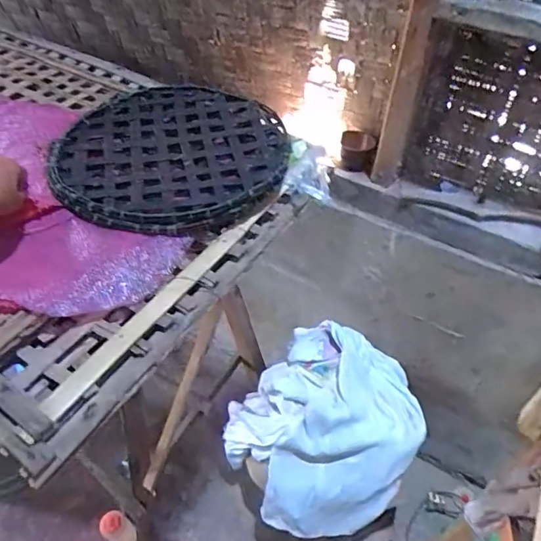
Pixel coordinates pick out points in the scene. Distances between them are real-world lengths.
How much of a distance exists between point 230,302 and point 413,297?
44.5 cm

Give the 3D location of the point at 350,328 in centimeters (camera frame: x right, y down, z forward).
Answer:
(21.0, 15.2, 127.4)

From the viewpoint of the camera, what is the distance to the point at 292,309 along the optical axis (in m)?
1.351

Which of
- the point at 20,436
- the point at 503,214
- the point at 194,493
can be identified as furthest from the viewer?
the point at 194,493

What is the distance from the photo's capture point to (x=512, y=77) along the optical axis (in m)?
0.877

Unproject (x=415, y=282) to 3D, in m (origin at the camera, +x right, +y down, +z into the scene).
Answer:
(0.319, 0.027, 1.072)

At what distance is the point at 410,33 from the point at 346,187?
0.319m

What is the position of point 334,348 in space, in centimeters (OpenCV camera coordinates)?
(16.4, 20.1, 125.0)

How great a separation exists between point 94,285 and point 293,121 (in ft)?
2.363

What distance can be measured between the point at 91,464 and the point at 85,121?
2.641 feet

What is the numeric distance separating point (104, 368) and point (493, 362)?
93.5 centimetres

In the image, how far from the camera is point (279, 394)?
49.01 inches

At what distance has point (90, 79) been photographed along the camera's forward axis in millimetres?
957

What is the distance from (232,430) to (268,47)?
0.956 m

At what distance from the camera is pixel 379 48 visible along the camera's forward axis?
37.20 inches

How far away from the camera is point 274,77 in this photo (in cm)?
110.4

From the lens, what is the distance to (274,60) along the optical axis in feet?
3.554

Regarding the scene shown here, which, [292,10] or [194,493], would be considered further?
[194,493]

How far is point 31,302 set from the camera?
1.812ft

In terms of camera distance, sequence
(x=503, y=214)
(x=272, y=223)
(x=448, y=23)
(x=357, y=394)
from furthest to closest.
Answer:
(x=357, y=394) → (x=503, y=214) → (x=448, y=23) → (x=272, y=223)

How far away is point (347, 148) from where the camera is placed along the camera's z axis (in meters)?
1.050

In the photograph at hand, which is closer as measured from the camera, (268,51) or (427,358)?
(268,51)
